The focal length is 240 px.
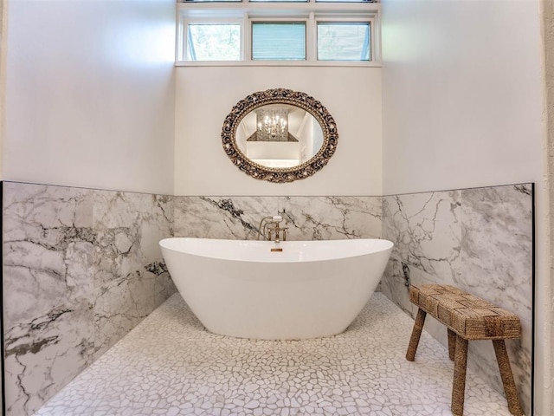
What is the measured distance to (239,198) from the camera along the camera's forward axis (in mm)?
2146

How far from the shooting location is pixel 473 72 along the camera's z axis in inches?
44.3

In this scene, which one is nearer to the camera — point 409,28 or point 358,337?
point 358,337

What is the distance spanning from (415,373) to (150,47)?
2.53 metres

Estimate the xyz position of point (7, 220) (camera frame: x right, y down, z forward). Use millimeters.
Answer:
(-903, 42, 808)

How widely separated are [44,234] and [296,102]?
1933 mm

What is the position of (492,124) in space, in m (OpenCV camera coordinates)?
(0.92, -0.35, 1.02)

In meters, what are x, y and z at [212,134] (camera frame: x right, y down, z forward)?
(-0.58, -0.66, 2.17)

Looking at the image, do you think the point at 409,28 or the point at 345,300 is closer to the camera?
the point at 345,300

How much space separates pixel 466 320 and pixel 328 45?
7.95ft

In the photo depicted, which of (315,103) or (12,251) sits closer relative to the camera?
(12,251)

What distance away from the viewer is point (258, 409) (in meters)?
0.91

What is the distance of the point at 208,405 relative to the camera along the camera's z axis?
931mm

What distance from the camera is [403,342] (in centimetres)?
134

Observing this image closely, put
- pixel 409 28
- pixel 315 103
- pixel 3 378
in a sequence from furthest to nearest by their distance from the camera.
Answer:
pixel 315 103 > pixel 409 28 > pixel 3 378

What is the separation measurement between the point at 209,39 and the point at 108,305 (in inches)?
94.1

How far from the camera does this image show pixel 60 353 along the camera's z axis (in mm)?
995

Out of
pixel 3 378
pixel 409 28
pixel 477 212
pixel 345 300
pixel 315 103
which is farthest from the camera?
pixel 315 103

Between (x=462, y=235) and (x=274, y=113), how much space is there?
5.51 ft

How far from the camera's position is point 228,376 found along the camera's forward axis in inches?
42.7

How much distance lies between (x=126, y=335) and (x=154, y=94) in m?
1.63

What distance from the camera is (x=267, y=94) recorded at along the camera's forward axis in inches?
84.6

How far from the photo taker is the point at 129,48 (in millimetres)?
1478
